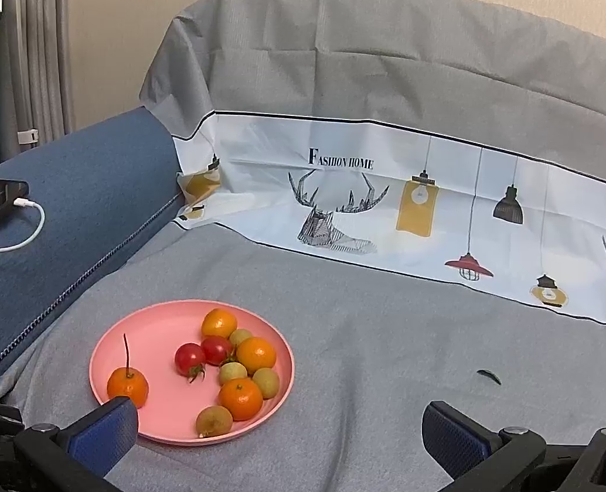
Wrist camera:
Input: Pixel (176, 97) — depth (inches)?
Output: 30.0 in
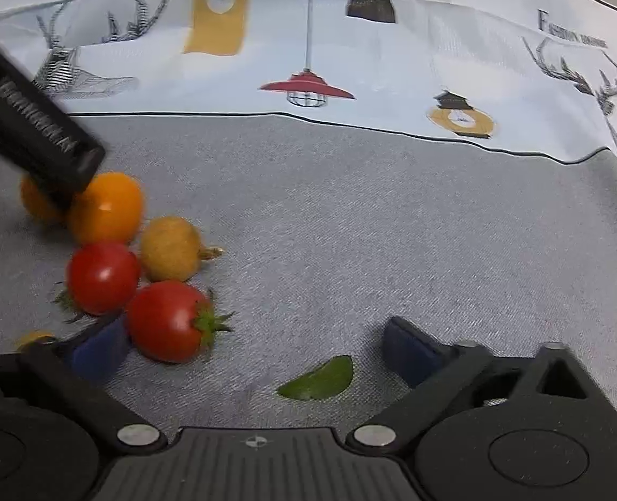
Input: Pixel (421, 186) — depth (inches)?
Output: 9.3 in
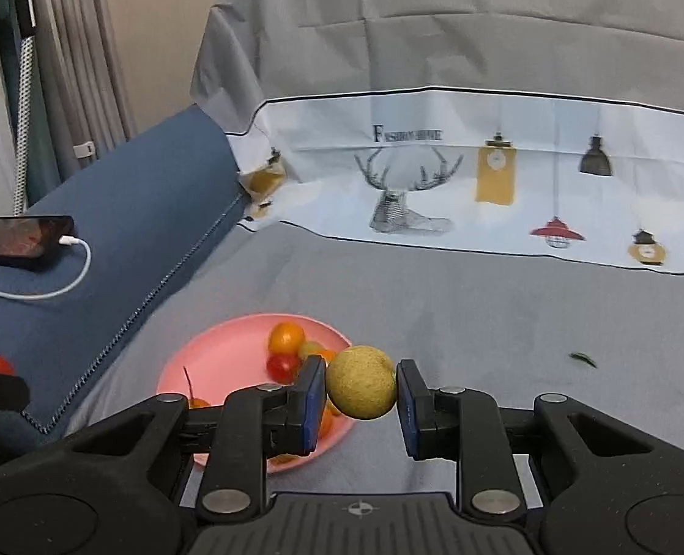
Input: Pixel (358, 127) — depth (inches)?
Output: 28.9 in
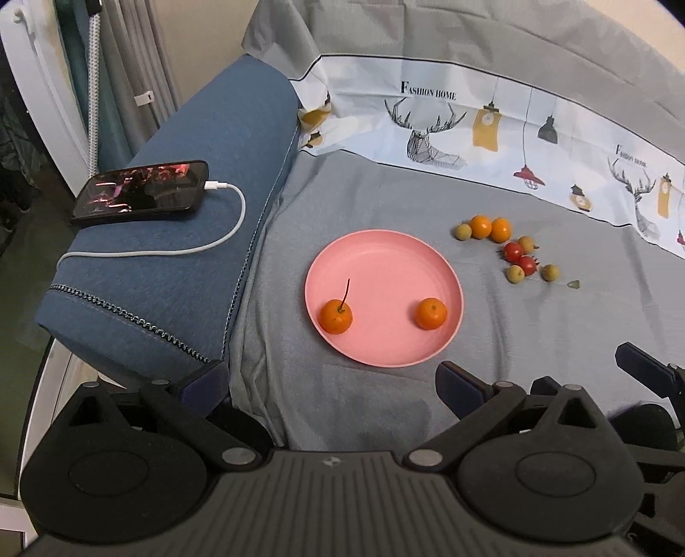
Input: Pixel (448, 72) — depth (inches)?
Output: 20.6 in
